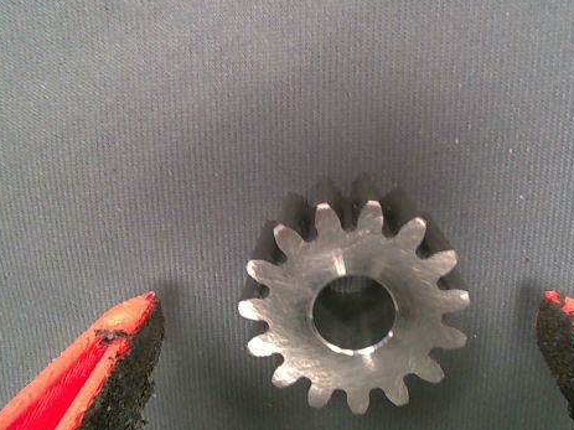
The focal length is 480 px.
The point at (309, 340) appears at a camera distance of 8 centimetres.
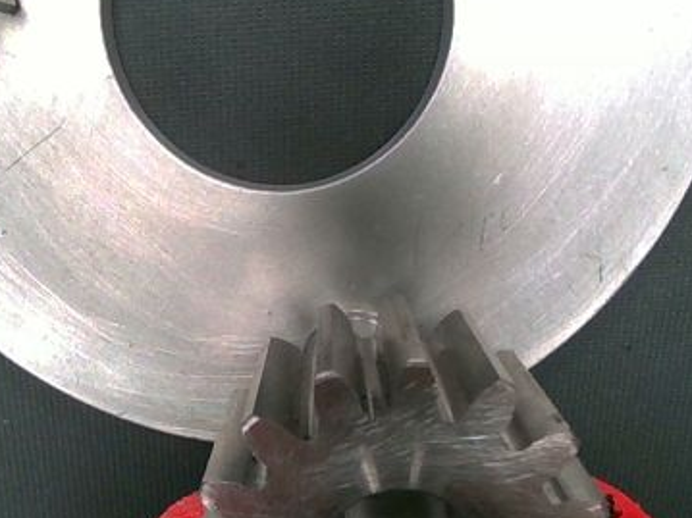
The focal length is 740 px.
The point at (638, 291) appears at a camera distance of 13 centimetres.
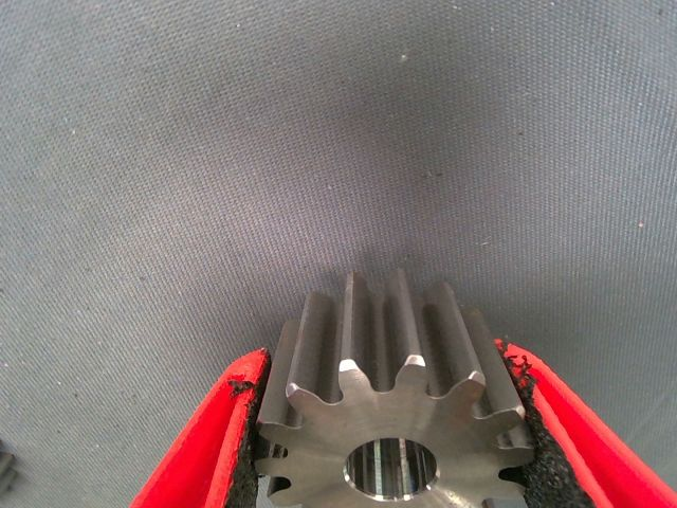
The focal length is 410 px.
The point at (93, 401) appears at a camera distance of 12 centimetres.
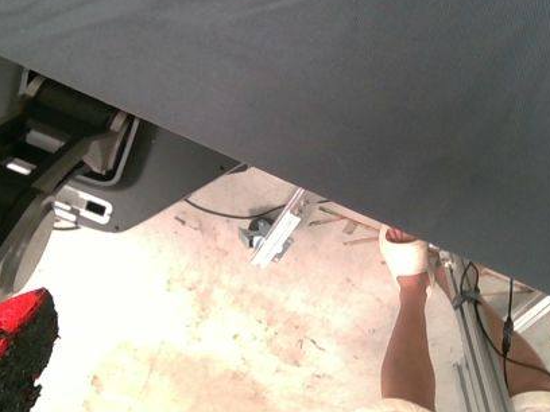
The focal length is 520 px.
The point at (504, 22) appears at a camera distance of 21 centimetres.
